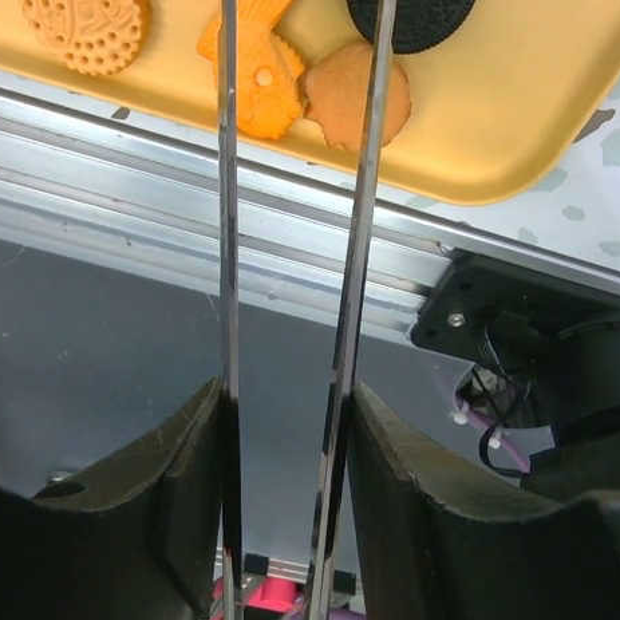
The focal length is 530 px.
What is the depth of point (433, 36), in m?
0.186
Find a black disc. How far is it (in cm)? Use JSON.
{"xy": [425, 23], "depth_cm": 18.3}
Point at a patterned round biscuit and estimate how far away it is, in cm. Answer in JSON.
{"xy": [95, 34], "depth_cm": 19.9}
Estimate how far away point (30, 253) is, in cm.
30.2
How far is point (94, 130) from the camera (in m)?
0.244
